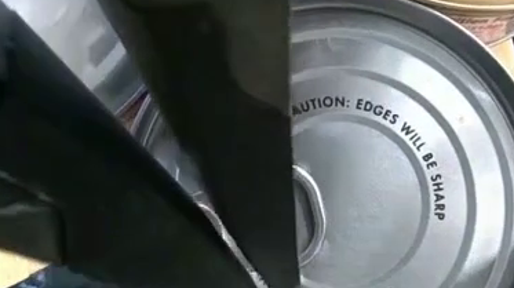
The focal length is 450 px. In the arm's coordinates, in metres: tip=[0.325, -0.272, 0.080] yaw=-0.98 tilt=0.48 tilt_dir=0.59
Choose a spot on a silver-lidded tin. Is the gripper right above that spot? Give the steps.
Silver-lidded tin: pixel (414, 164)
Spot straight below the gripper: (345, 241)
Error right in the picture ≈ 0.012 m
Error up in the picture ≈ 0.016 m
Picture right, in the arm's axes = (cos(yaw), sin(yaw)) = (cos(-0.98), sin(-0.98)) = (0.557, -0.830)
Picture up, in the arm's axes = (-sin(yaw), cos(yaw)) = (0.830, 0.557)
Move = error right × picture right + error up × picture up = 0.012 × (0.557, -0.830) + 0.016 × (0.830, 0.557) = (0.020, -0.001) m
New position = tip + move = (0.325, -0.272) + (0.020, -0.001) = (0.345, -0.273) m
Distance to move = √(0.020² + (-0.001)²) = 0.02002 m
Lined up (within 0.02 m)? 0.02002 ≥ 0.02, so no
